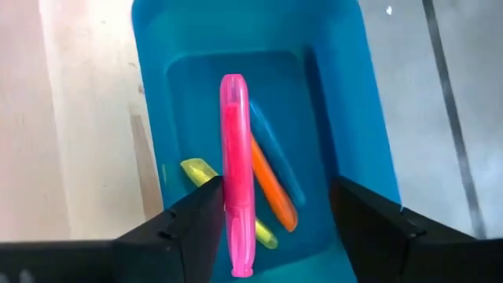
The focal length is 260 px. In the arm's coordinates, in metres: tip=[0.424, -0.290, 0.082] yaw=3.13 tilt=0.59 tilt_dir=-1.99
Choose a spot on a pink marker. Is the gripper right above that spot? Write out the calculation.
Pink marker: at (234, 173)
Where the gripper would land: (241, 186)
Error right in the image ~ -0.019 m
Error up in the image ~ 0.005 m
Image right, in the arm's axes = (cos(yaw), sin(yaw)) = (cos(3.13), sin(3.13)) = (-1.000, 0.012)
Image up, in the arm's axes = (-sin(yaw), cos(yaw)) = (-0.012, -1.000)
Move = error right * image right + error up * image up = -0.019 * (-1.000, 0.012) + 0.005 * (-0.012, -1.000) = (0.019, -0.005) m
Target = tip + move = (0.424, -0.290) + (0.019, -0.005) = (0.443, -0.295) m
Distance to move = sqrt(0.019**2 + (-0.005)**2) = 0.01965 m
Lined up (within 0.02 m)? 0.01965 < 0.02, so yes
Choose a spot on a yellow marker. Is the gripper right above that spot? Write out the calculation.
Yellow marker: at (201, 174)
Where the gripper would land: (241, 186)
Error right in the image ~ -0.029 m
Error up in the image ~ 0.008 m
Image right, in the arm's axes = (cos(yaw), sin(yaw)) = (cos(3.13), sin(3.13)) = (-1.000, 0.012)
Image up, in the arm's axes = (-sin(yaw), cos(yaw)) = (-0.012, -1.000)
Move = error right * image right + error up * image up = -0.029 * (-1.000, 0.012) + 0.008 * (-0.012, -1.000) = (0.029, -0.008) m
Target = tip + move = (0.424, -0.290) + (0.029, -0.008) = (0.453, -0.298) m
Distance to move = sqrt(0.029**2 + (-0.008)**2) = 0.030 m
Lined up (within 0.02 m)? 0.030 >= 0.02, so no
